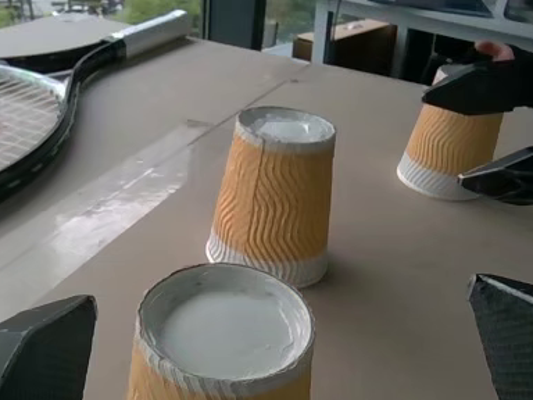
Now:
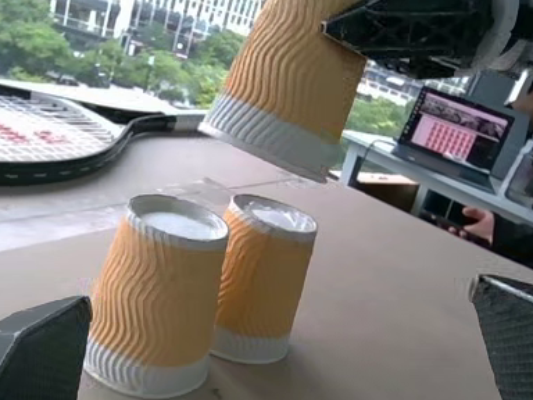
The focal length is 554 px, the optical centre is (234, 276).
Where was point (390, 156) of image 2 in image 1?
[366, 2]
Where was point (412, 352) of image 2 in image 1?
hidden
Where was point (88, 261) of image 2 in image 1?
hidden
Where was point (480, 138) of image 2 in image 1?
out of view
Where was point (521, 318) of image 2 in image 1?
on the gripper
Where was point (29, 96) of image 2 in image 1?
out of view
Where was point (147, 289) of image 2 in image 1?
out of view
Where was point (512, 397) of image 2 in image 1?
on the gripper
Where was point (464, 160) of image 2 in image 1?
out of view
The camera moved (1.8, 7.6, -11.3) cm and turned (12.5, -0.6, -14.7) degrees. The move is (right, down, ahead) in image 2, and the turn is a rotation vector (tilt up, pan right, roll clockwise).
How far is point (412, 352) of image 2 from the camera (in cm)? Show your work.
Same point in image 1: hidden, so can't triangulate
Estimated depth ≈ 39.7 cm
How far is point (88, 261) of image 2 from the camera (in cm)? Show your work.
Same point in image 1: hidden, so can't triangulate
Estimated depth ≈ 37.3 cm
